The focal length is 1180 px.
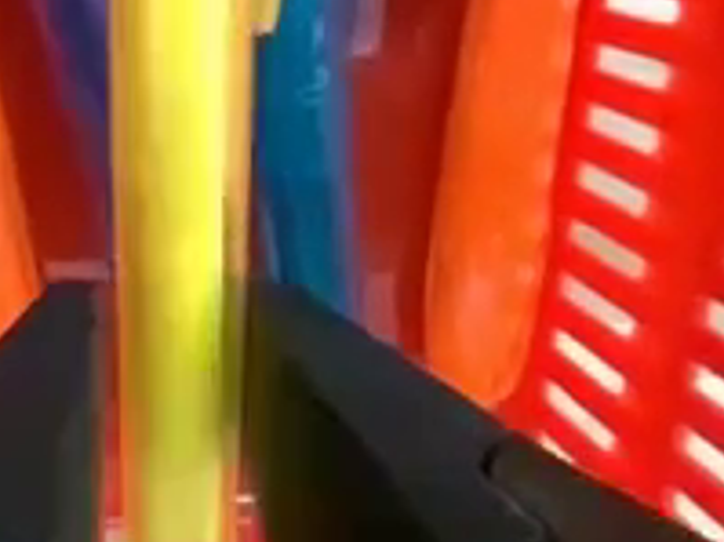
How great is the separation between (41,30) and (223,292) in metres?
0.045

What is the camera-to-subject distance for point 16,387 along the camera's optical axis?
8.1cm

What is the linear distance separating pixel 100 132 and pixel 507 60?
0.047m

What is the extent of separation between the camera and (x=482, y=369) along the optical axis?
0.500ft

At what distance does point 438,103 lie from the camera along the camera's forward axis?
0.487 feet

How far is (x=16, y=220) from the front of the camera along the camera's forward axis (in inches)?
5.29

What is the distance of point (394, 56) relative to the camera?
145mm

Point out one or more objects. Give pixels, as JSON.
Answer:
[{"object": "yellow marker", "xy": [180, 92]}]

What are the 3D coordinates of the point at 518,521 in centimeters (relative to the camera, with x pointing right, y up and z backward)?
(0.8, -1.3, -6.9)

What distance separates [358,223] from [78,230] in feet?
0.114

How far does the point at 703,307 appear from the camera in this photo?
0.426 feet

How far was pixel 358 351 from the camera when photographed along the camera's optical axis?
9.2cm

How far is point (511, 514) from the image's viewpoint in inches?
2.76

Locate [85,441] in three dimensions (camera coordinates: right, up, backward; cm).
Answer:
(-1.9, -1.2, -8.3)

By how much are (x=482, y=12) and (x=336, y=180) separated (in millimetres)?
26
